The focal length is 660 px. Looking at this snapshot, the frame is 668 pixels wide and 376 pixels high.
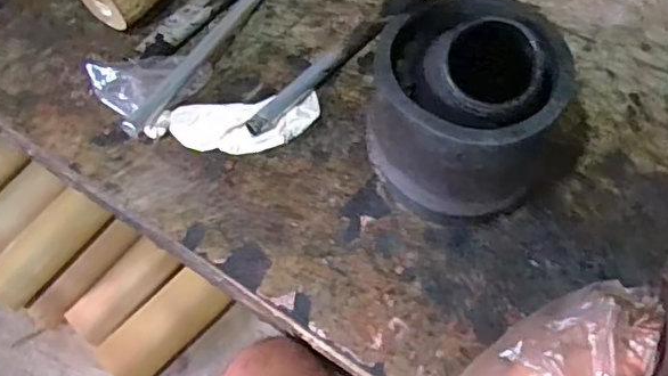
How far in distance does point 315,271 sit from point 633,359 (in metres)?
0.182

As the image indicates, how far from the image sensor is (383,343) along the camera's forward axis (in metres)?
0.390

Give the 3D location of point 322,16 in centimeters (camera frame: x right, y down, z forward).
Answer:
(-1.0, -13.5, 50.9)

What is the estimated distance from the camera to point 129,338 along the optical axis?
2.978ft

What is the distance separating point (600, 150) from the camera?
445mm

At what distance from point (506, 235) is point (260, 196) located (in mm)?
159

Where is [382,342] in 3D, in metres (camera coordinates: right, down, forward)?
(0.027, 0.088, 0.390)

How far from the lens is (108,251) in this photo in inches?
36.56

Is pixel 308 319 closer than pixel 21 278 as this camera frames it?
Yes

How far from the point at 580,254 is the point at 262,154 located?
0.212m

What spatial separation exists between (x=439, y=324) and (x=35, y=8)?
1.285ft

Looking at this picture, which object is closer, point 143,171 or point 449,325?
point 449,325

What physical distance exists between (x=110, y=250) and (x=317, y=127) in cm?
58.0

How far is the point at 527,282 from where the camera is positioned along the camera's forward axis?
0.408 m

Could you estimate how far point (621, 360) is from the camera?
297 millimetres

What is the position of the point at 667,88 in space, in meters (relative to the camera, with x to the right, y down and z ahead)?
(0.231, -0.070, 0.461)

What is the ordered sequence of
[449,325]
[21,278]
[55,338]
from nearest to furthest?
[449,325] → [21,278] → [55,338]

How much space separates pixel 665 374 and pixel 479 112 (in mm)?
142

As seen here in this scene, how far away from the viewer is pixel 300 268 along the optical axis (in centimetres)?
41.1

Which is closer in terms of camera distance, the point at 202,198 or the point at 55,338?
the point at 202,198

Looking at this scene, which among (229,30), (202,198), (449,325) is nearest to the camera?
(449,325)

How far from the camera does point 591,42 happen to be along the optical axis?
1.589 ft

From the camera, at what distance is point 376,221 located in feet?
1.403
